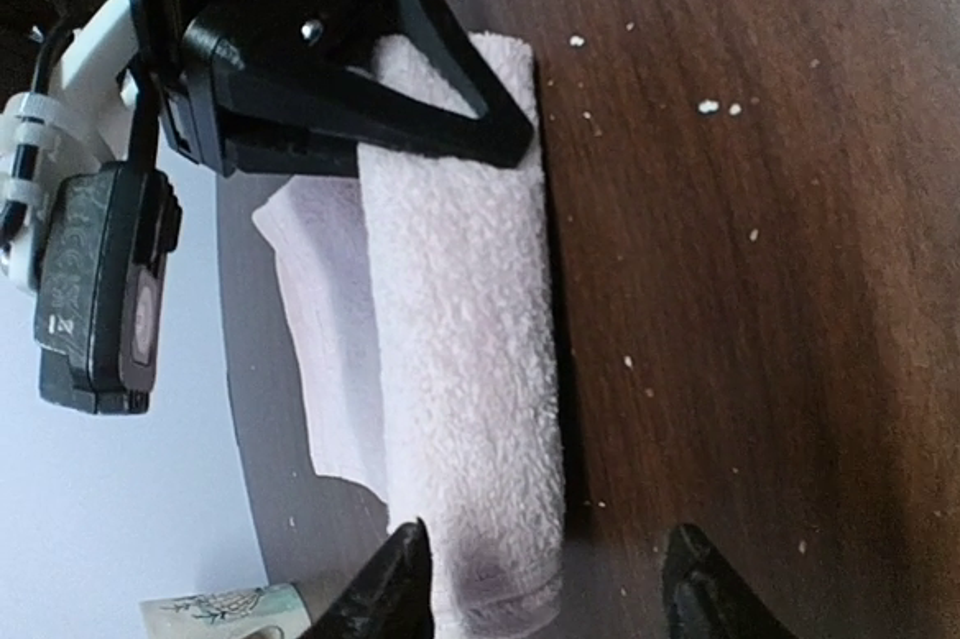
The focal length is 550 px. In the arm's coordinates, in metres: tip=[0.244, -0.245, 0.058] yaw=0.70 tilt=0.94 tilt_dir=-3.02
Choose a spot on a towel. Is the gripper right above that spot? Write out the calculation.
Towel: at (415, 265)
Spot straight below the gripper: (690, 489)
Offset right in the image ≈ -0.047 m
Offset up in the image ≈ 0.054 m
Image right, in the arm's axes = (cos(yaw), sin(yaw)) = (cos(0.70), sin(0.70)) = (0.765, 0.644)
Image up, in the arm's axes = (-sin(yaw), cos(yaw)) = (-0.644, 0.765)
Move = offset right × image right + offset up × image up = -0.047 × (0.765, 0.644) + 0.054 × (-0.644, 0.765) = (-0.071, 0.011) m
Goal = tip + move = (0.244, -0.245) + (-0.071, 0.011) = (0.173, -0.234) m
Distance to move = √((-0.071)² + 0.011²) = 0.072 m
Lined up (within 0.02 m)? 0.072 ≥ 0.02, so no
